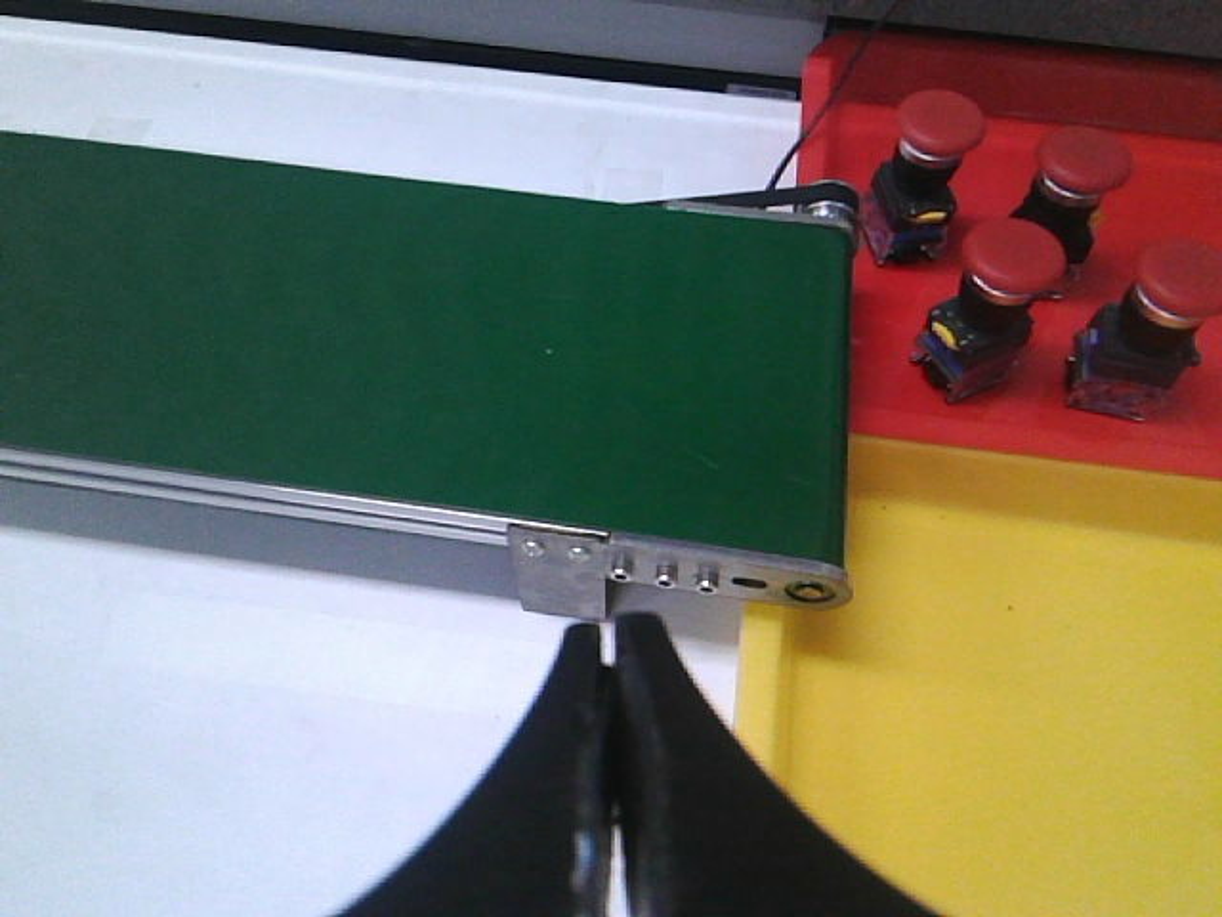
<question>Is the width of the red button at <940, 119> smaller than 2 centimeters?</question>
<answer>No</answer>
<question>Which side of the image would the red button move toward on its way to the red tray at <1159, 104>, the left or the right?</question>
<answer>right</answer>
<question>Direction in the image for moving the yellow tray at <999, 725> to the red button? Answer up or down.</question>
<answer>up</answer>
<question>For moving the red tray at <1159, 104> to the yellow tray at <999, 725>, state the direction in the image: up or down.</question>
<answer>down</answer>
